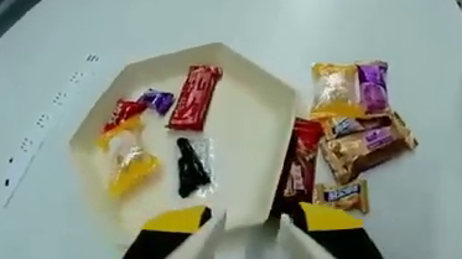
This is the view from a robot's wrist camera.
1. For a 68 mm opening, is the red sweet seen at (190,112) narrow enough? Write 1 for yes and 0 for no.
1
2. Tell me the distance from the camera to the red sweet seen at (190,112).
Roughly 233 mm.
